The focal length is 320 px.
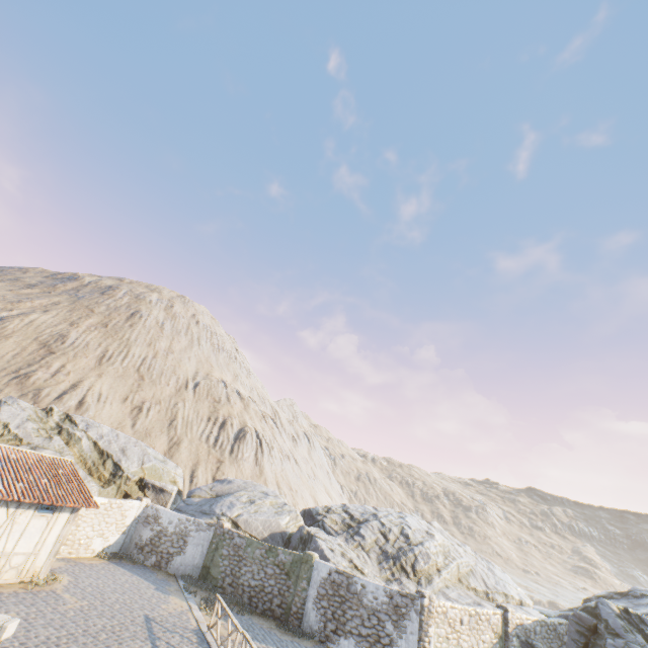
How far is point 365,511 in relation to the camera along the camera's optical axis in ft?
94.6

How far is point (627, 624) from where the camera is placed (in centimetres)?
1628

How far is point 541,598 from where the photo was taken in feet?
251

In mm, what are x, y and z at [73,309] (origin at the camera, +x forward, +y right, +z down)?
(61625, -47663, -2792)

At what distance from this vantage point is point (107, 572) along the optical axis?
668 inches

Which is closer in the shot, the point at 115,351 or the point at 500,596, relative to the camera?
the point at 500,596

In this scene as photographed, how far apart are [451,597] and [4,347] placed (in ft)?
196

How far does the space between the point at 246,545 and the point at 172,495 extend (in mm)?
7795

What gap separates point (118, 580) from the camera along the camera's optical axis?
53.5ft

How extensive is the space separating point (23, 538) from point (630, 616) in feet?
95.2

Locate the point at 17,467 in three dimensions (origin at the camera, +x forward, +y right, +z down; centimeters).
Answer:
(1434, -1356, 634)

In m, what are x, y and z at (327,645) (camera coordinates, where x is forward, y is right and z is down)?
(15.24, 0.17, 15.12)

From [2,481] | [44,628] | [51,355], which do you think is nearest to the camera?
[44,628]

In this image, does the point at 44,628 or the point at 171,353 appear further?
the point at 171,353

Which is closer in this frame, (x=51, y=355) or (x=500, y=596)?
(x=500, y=596)

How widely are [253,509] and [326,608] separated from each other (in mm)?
8853

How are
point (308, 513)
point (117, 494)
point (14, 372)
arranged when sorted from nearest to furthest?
point (117, 494) < point (308, 513) < point (14, 372)

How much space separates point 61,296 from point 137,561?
66777 mm

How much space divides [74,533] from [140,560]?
442 centimetres

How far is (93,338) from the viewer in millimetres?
55750

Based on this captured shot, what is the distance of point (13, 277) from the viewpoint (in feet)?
238

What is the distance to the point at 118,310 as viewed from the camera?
68.4 meters

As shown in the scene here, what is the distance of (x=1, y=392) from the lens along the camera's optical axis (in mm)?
37938
